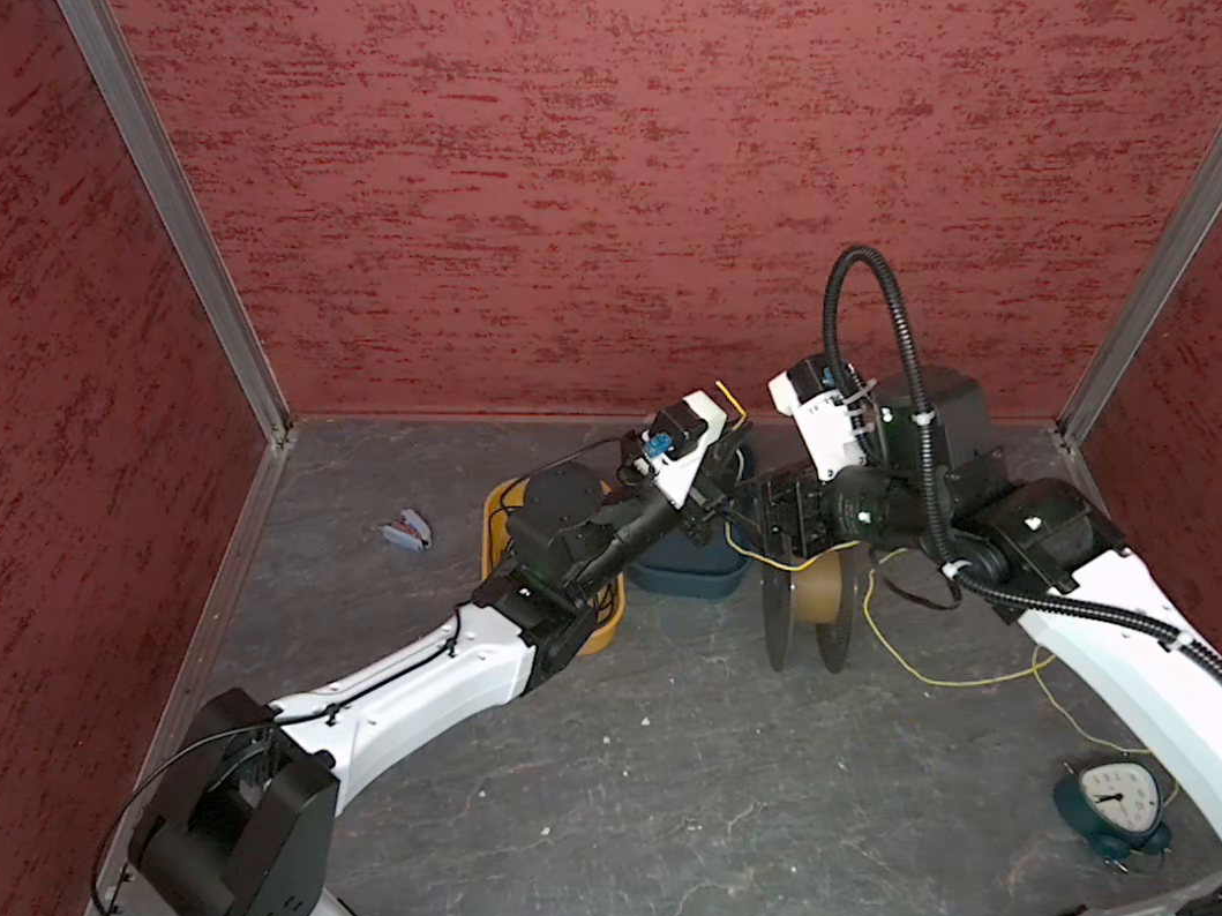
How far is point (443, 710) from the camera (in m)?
0.546
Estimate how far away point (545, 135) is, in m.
0.926
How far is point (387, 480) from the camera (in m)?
1.183
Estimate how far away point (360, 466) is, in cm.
119.4
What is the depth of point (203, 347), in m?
1.093
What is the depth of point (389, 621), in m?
1.032
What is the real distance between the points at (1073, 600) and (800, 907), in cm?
49.5
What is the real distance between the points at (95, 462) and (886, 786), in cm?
89.8
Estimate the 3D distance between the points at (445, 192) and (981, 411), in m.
0.705
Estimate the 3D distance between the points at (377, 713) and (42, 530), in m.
0.511
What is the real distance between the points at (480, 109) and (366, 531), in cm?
54.6
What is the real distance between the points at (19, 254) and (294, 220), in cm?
32.1
